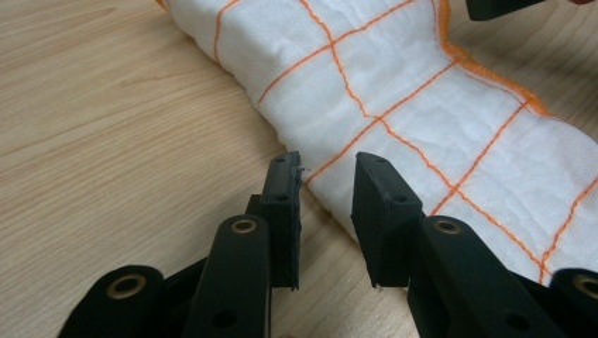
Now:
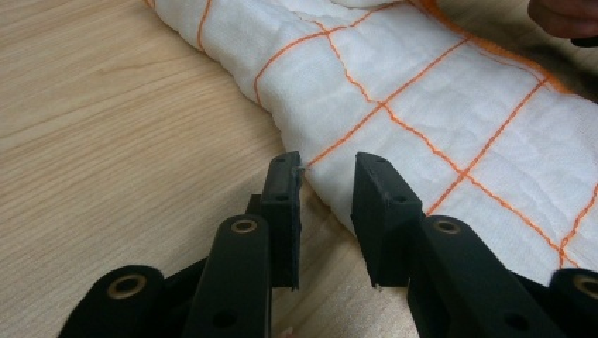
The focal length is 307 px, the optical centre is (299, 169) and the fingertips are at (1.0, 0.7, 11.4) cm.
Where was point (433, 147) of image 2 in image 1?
[428, 161]
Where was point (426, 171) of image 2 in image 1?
[420, 184]
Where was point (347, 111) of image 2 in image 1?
[345, 125]
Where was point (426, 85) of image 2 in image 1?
[419, 104]
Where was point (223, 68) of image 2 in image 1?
[236, 80]
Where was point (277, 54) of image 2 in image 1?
[286, 69]
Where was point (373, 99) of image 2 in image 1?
[369, 114]
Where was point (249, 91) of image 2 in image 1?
[259, 103]
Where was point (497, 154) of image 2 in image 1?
[484, 171]
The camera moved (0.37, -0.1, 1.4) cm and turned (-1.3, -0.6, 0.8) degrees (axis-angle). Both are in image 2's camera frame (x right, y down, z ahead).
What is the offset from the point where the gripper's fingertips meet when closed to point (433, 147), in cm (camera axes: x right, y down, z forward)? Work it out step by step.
Same point in image 1: (428, 161)
Lens distortion: small
Corrected for the turn = (428, 161) rotated by (1.3, 0.6, -0.8) degrees = (432, 152)
Disparity in y = 152 - 147 = 5 px, too small to triangulate
Depth by eye ≈ 12.9 cm
Right of the camera = (x - centre x) × depth / focal length = (433 - 299) × 12.9 / 307 = 5.6 cm
Down from the camera = (y - centre y) × depth / focal length = (147 - 169) × 12.9 / 307 = -0.9 cm
From the fingertips = (right, down, depth) - fingertips = (5.6, -0.9, 12.9) - (1.0, 0.7, 11.4) = (4.6, -1.6, 1.5) cm
Would the fingertips close on that exact spot? no
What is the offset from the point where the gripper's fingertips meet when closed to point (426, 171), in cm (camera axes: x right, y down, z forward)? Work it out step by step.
Same point in image 1: (420, 184)
Lens distortion: small
Corrected for the turn = (420, 184) rotated by (1.3, 0.6, -0.8) degrees = (424, 175)
Disparity in y = 175 - 171 = 4 px, too small to triangulate
Depth by eye ≈ 12.3 cm
Right of the camera = (x - centre x) × depth / focal length = (426 - 299) × 12.3 / 307 = 5.1 cm
Down from the camera = (y - centre y) × depth / focal length = (171 - 169) × 12.3 / 307 = 0.1 cm
From the fingertips = (right, down, depth) - fingertips = (5.1, 0.1, 12.3) - (1.0, 0.7, 11.4) = (4.1, -0.6, 0.9) cm
Would the fingertips close on that exact spot? maybe
